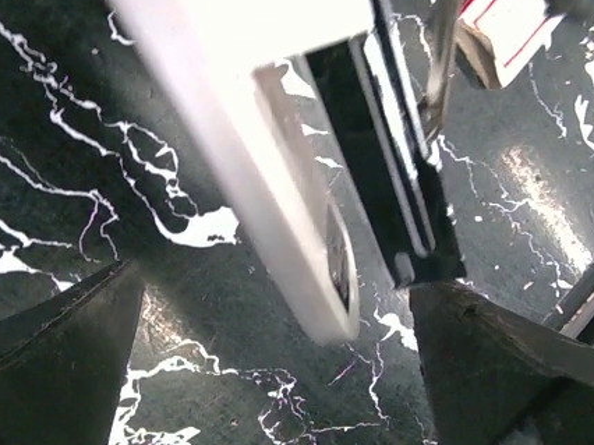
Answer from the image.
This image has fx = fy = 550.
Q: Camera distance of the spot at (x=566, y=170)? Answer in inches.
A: 10.9 inches from the camera.
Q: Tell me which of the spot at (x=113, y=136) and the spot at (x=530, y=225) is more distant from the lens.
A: It would be the spot at (x=530, y=225).
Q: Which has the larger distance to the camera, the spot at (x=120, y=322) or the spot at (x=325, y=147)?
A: The spot at (x=325, y=147), by depth.
